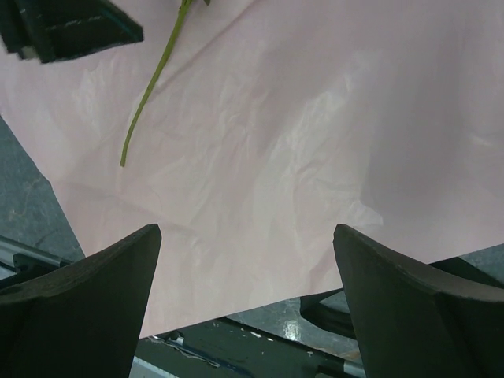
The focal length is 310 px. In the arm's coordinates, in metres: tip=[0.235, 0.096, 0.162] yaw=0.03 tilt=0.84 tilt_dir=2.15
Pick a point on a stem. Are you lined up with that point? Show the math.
Stem: at (168, 45)
Spot straight below the gripper: (325, 189)
Gap right in the picture ≈ -0.177 m
Gap up in the picture ≈ 0.142 m
Picture right, in the arm's axes = (cos(yaw), sin(yaw)) = (cos(0.03), sin(0.03)) = (1.000, 0.030)
Picture up, in the arm's axes = (-sin(yaw), cos(yaw)) = (-0.030, 1.000)
Move = gap right * picture right + gap up * picture up = -0.177 * (1.000, 0.030) + 0.142 * (-0.030, 1.000) = (-0.181, 0.137) m
New position = tip + move = (0.235, 0.096) + (-0.181, 0.137) = (0.054, 0.233) m
Length of the move = sqrt((-0.181)^2 + 0.137^2) = 0.227 m
Lined up (within 0.02 m)? 0.227 >= 0.02, so no
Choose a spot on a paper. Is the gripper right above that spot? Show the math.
Paper: at (298, 117)
Spot straight below the gripper: (325, 189)
Gap right in the picture ≈ -0.027 m
Gap up in the picture ≈ 0.061 m
Picture right, in the arm's axes = (cos(yaw), sin(yaw)) = (cos(0.03), sin(0.03)) = (1.000, 0.030)
Picture up, in the arm's axes = (-sin(yaw), cos(yaw)) = (-0.030, 1.000)
Move = gap right * picture right + gap up * picture up = -0.027 * (1.000, 0.030) + 0.061 * (-0.030, 1.000) = (-0.029, 0.060) m
New position = tip + move = (0.235, 0.096) + (-0.029, 0.060) = (0.206, 0.156) m
Length of the move = sqrt((-0.029)^2 + 0.060^2) = 0.067 m
Lined up (within 0.02 m)? 0.067 >= 0.02, so no
